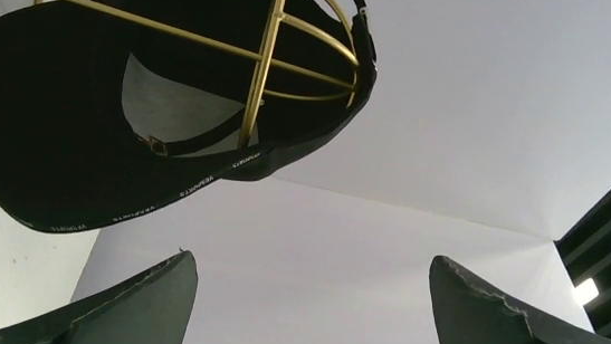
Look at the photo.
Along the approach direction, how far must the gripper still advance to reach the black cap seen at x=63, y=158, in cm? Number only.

9.3

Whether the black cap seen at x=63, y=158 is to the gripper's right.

No

